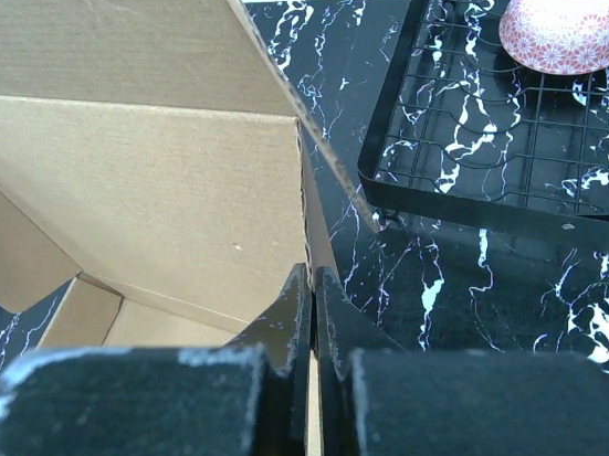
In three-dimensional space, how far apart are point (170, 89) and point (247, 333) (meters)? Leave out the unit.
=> 0.080
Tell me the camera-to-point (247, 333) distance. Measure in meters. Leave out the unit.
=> 0.090
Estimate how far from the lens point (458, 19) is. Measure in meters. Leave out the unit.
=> 0.453
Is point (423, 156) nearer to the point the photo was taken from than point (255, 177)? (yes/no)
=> no
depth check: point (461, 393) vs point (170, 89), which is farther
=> point (170, 89)
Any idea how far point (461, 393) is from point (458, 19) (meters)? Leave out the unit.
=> 0.507
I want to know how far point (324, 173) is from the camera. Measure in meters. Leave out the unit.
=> 0.419
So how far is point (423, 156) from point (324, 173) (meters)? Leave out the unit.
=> 0.095
